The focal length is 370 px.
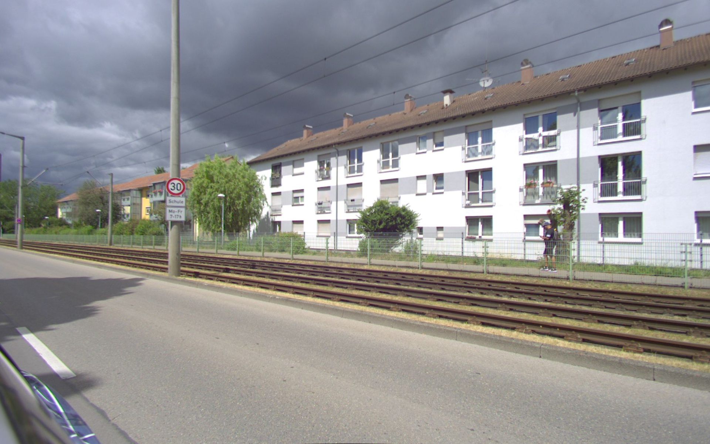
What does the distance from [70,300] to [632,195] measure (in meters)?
21.7

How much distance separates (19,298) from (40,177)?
32291 mm

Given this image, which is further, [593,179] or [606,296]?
[593,179]

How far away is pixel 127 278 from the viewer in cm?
1177

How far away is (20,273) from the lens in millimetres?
14165

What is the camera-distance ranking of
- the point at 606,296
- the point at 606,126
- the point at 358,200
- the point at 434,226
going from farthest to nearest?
the point at 358,200 > the point at 434,226 > the point at 606,126 > the point at 606,296

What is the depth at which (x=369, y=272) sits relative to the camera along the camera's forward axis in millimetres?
13744

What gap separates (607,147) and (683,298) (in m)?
12.1

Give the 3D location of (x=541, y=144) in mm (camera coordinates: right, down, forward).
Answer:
(10450, -4008, 20038)

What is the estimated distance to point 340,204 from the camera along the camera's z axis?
29913 mm

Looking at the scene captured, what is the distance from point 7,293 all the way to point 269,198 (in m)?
27.6

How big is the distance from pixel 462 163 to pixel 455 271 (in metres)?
11.6

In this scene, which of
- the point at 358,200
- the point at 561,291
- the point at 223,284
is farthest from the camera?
the point at 358,200

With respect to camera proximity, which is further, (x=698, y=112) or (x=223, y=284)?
(x=698, y=112)

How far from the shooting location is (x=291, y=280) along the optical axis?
11936mm

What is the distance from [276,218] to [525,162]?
23.0 meters

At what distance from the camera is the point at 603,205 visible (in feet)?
58.7

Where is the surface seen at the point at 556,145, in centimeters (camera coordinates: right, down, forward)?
(1084, -382, 1933)

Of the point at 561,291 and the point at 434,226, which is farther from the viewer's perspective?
the point at 434,226

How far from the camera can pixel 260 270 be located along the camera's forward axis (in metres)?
15.5

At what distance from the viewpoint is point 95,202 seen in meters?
48.5

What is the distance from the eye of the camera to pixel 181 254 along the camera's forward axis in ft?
88.4

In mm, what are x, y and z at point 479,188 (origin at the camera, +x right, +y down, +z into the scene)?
(7851, -1924, 22304)
